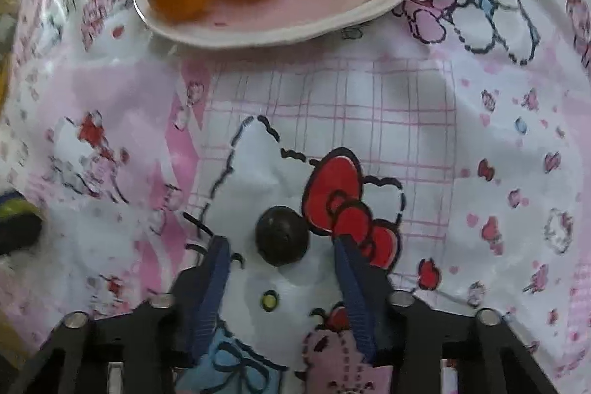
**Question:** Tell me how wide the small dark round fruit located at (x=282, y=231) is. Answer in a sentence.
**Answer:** The small dark round fruit located at (x=282, y=231) measures 0.9 inches across.

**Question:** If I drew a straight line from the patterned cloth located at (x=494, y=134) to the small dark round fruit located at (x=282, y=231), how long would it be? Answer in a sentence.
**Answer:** The distance separating the patterned cloth located at (x=494, y=134) and the small dark round fruit located at (x=282, y=231) is roughly 3.9 inches.

